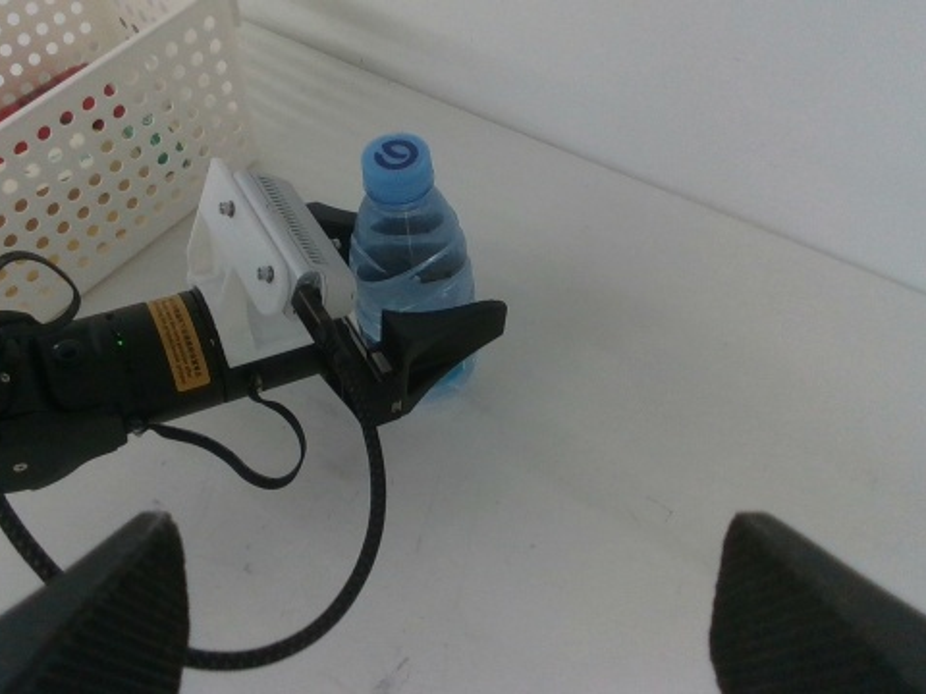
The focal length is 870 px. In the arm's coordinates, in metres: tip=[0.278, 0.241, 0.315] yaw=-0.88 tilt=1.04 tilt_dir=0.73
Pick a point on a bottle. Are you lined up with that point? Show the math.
Bottle: pixel (408, 243)
Spot straight below the gripper: below the picture
Gap right in the picture ~ -0.018 m
Gap up in the picture ~ 0.241 m
Picture right, in the arm's axes = (cos(yaw), sin(yaw)) = (cos(-0.88), sin(-0.88)) = (0.637, -0.771)
Picture up, in the arm's axes = (-sin(yaw), cos(yaw)) = (0.771, 0.637)
Move = gap right * picture right + gap up * picture up = -0.018 * (0.637, -0.771) + 0.241 * (0.771, 0.637) = (0.174, 0.167) m
Target = tip + move = (0.278, 0.241) + (0.174, 0.167) = (0.452, 0.408) m
Distance to move = sqrt(0.174**2 + 0.167**2) = 0.241 m
Lined up (within 0.02 m)? 0.241 >= 0.02, so no
